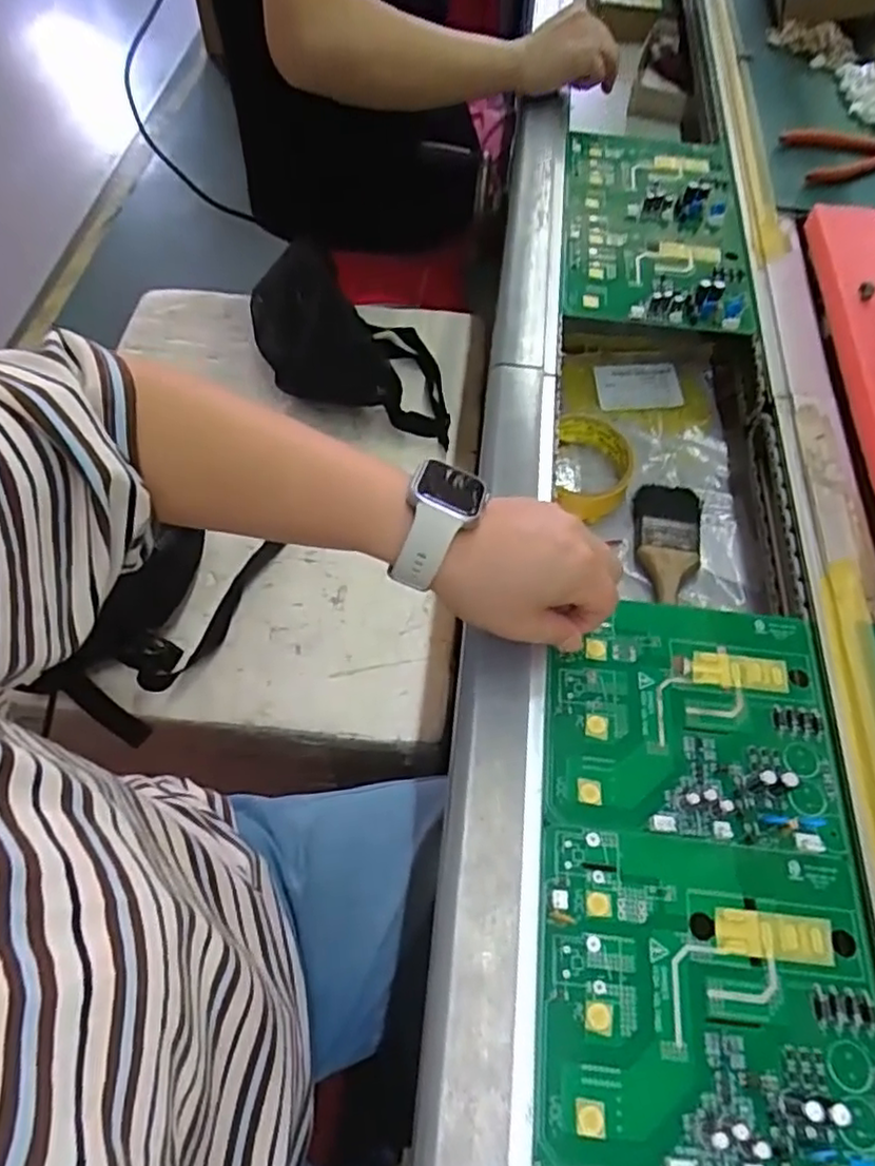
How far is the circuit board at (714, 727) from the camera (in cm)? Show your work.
Endpoints: (545, 727), (829, 727)
Actual size ≈ 16.1 cm
Size in the image = 829 − 545 = 284 px
Focal length ≈ 690 px
Distance = focal length × actual size ÷ size in the image = 690 × 16.1 ÷ 284 = 39.1 cm
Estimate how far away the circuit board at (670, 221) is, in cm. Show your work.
Endpoints: (658, 139), (658, 328)
Actual size ≈ 17.3 cm
Size in the image = 328 − 139 = 189 px
Distance = focal length × actual size ÷ size in the image = 690 × 17.3 ÷ 189 = 63.2 cm
